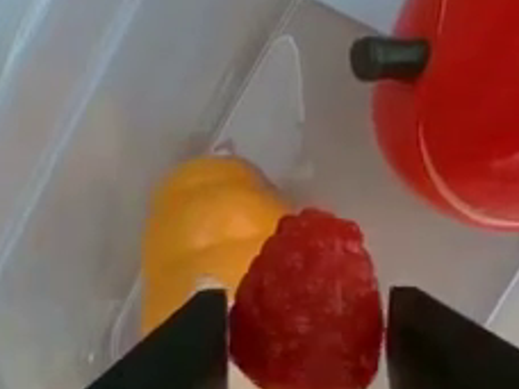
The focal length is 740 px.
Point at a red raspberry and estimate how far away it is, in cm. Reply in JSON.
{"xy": [306, 342], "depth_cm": 9.9}
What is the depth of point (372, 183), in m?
0.173
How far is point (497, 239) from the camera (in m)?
0.172
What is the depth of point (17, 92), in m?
0.181
